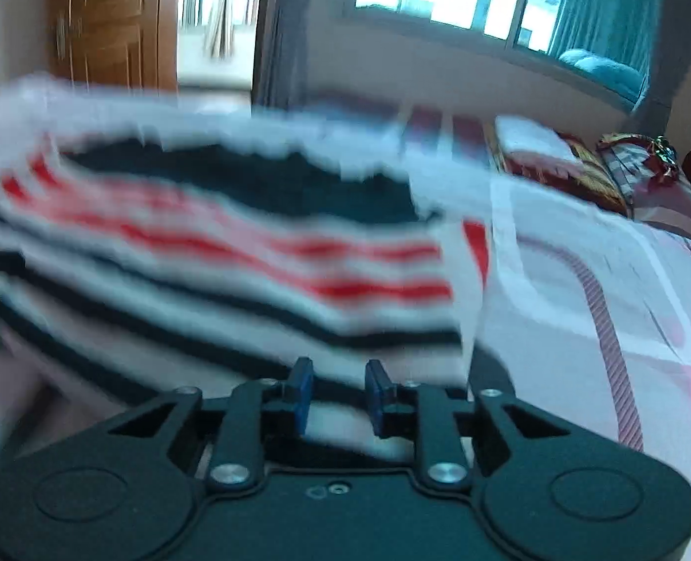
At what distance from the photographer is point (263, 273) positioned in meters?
0.217

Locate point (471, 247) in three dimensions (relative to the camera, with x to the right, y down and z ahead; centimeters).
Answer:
(9.8, -2.6, 27.3)

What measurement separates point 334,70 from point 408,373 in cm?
189.2

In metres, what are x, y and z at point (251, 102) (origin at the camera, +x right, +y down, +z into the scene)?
(-0.520, -0.991, 1.832)

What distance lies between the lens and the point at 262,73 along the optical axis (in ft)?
5.521

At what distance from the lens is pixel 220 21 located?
281.7cm

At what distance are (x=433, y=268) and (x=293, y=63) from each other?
1793mm

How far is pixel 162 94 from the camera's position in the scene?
6.665 ft

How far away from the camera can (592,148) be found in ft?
5.062

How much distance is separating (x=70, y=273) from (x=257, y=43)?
6.358 ft

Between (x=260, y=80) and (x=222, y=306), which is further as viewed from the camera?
(x=260, y=80)

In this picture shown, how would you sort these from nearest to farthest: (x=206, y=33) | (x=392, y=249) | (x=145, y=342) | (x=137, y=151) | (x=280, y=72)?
(x=145, y=342) < (x=392, y=249) < (x=137, y=151) < (x=280, y=72) < (x=206, y=33)

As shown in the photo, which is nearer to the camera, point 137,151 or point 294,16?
point 137,151

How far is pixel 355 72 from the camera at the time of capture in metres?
1.682

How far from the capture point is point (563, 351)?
230 millimetres

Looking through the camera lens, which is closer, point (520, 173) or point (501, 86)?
point (520, 173)

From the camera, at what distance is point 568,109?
4.924 feet

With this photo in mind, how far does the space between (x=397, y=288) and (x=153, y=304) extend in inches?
5.71

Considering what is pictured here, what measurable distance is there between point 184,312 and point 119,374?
0.050 meters

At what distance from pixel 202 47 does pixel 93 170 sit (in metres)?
3.761

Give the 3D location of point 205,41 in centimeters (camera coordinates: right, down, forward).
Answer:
(-141.0, -242.2, 295.8)

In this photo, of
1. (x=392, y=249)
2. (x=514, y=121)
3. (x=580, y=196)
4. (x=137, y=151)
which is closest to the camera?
(x=392, y=249)

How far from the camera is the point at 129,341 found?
16.9cm
